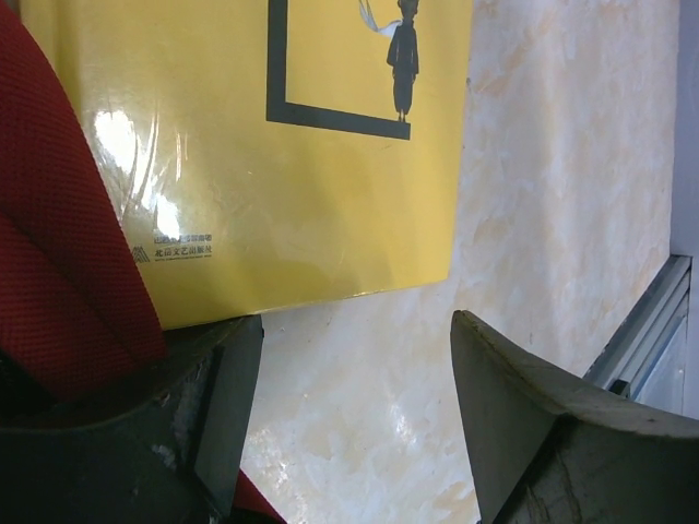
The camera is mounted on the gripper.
the spot at pixel column 24, row 31 depth value:
8.6 centimeters
measured depth of the spot at pixel column 393, row 152:
16.5 centimeters
depth to the spot at pixel column 357, row 68:
14.9 centimeters
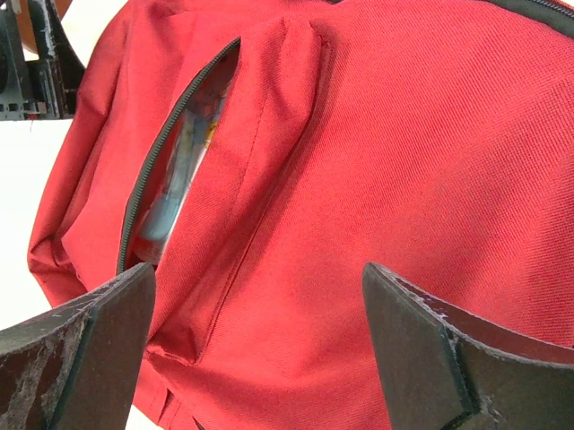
the spot at pixel column 20, row 149 depth value:
48.0 centimeters
measured depth of the spot at pixel column 527, row 23:
17.7 centimeters
depth to the spot at pixel column 362, row 25:
22.1 centimeters
